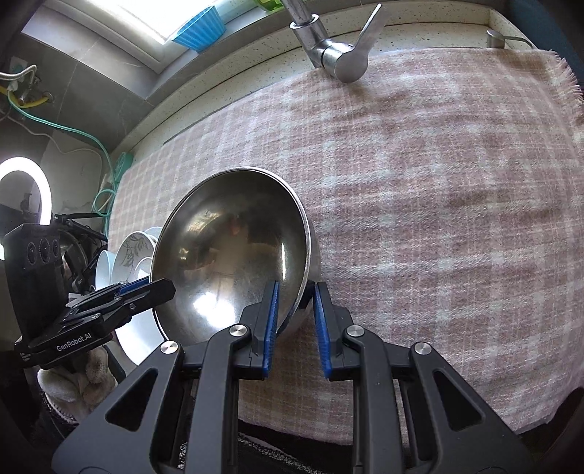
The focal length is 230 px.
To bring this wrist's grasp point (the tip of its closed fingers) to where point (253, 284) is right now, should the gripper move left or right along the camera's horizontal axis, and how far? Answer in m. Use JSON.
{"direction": "left", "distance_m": 0.030}

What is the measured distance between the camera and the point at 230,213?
0.187m

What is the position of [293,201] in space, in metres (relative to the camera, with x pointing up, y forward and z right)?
(0.019, 0.145, 0.001)

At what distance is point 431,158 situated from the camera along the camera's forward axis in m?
0.159

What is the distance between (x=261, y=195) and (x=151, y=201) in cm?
28.8

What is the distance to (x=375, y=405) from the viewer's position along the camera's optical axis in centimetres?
4.4

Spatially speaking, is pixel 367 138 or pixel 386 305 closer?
pixel 386 305

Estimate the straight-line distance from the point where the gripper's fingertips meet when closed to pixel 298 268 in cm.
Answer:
2.4

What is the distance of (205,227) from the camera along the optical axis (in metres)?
0.193

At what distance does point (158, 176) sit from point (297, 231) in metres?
0.333

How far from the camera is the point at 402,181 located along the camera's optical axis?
169 mm

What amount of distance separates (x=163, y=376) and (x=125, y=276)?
320 mm

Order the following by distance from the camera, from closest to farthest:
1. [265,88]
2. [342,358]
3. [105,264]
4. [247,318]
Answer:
1. [342,358]
2. [247,318]
3. [265,88]
4. [105,264]

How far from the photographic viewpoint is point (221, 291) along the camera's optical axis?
17.6cm

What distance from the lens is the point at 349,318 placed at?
91mm

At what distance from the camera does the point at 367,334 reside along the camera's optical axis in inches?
3.04

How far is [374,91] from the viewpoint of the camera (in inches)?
7.71

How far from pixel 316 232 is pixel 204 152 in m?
0.213

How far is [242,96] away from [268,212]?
0.968ft

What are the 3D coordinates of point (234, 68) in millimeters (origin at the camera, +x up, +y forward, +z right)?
(329, 359, -116)

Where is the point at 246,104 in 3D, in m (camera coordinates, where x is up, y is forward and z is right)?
(0.181, 0.283, -0.066)

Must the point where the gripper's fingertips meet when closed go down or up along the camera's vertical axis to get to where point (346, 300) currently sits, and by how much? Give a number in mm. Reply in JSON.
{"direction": "down", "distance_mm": 20}

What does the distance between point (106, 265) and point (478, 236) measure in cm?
55.3

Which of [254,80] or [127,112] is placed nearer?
[254,80]

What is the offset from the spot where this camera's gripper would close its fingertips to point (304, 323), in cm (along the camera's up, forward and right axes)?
(-4.4, 5.5, 1.0)

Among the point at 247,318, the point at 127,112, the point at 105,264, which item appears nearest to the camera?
the point at 247,318
